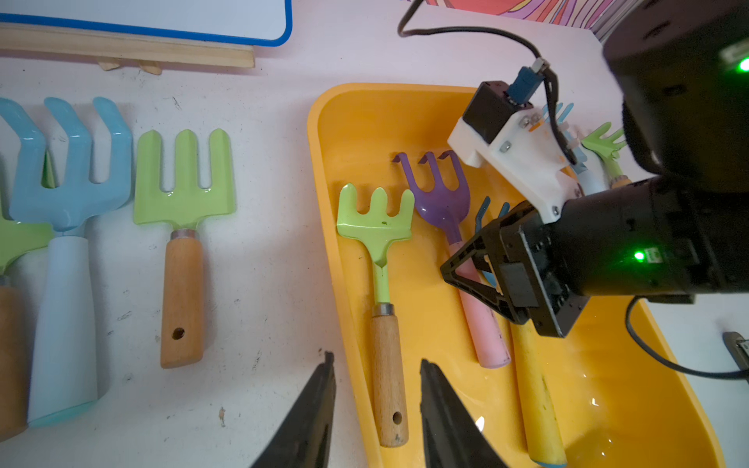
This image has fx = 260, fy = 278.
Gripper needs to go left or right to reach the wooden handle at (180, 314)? That's left.
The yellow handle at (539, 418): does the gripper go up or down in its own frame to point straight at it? To aim directly at the yellow handle at (539, 418), the end effector must shift, in its own frame, down.
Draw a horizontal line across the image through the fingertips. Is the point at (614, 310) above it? Yes.
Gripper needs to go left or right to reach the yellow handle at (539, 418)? That's right.
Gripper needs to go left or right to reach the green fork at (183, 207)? That's left.
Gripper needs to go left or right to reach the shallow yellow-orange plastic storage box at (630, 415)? That's right.
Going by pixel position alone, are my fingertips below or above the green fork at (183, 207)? In the photo, the fingertips are below the green fork at (183, 207).
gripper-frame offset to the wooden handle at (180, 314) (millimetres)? Move the gripper 125 mm left, 33 mm down and 64 mm forward.
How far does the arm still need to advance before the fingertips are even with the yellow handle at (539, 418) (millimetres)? 62 mm or so.
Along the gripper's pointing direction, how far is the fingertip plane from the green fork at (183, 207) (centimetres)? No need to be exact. Still 14 cm.
